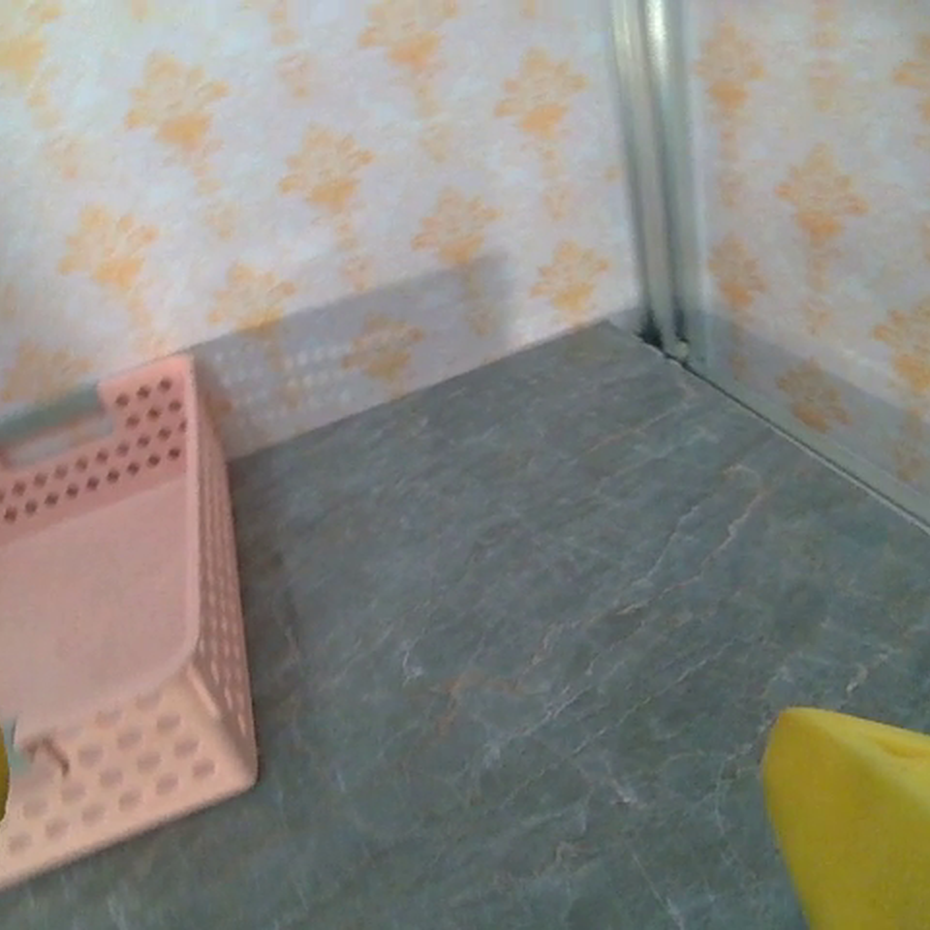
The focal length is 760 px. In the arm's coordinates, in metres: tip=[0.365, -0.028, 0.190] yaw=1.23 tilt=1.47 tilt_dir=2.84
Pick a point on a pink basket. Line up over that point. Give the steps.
Pink basket: at (55, 589)
Going straight down, the gripper lands: below the image
Offset right in the image: about -0.257 m
Offset up in the image: about 0.281 m
Image right, in the arm's axes = (cos(yaw), sin(yaw)) = (cos(1.23), sin(1.23)) = (0.334, 0.942)
Image up, in the arm's axes = (-sin(yaw), cos(yaw)) = (-0.942, 0.334)
Move = offset right * image right + offset up * image up = -0.257 * (0.334, 0.942) + 0.281 * (-0.942, 0.334) = (-0.351, -0.148) m
Goal = tip + move = (0.365, -0.028) + (-0.351, -0.148) = (0.014, -0.176) m
Length of the move = sqrt((-0.351)^2 + (-0.148)^2) = 0.381 m
Lined up to begin with (within 0.02 m)? 0.381 >= 0.02, so no
